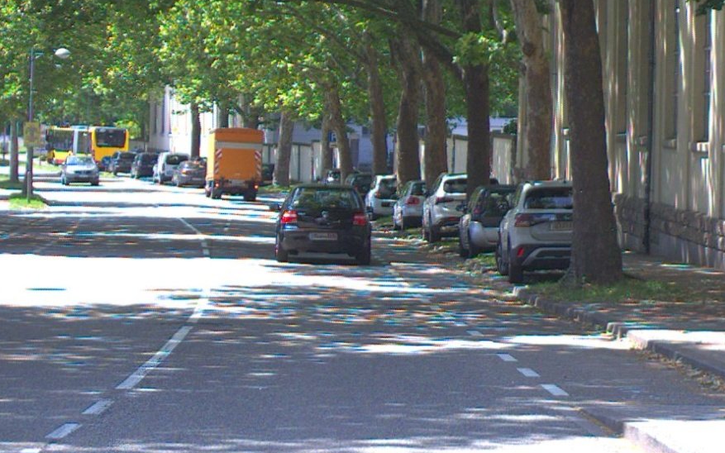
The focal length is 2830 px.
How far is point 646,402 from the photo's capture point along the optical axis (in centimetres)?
2030

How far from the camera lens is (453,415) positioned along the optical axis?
18986mm

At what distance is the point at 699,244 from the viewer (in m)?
52.1

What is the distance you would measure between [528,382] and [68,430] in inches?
216

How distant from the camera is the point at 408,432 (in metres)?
17.7

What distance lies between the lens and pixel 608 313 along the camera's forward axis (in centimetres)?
3209

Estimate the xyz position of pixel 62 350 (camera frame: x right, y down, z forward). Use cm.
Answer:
(-269, 110, 2535)

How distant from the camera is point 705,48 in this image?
5212 cm

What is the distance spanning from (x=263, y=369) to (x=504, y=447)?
660cm

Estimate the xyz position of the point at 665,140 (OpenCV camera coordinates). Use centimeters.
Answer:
(618, -175, 5765)

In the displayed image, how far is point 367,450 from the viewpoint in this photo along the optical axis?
54.1ft

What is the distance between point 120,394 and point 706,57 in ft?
109

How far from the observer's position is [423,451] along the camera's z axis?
53.9ft

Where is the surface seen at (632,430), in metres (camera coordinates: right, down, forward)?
(1.69, 1.27, 17.75)

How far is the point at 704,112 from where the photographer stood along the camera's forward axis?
2057 inches
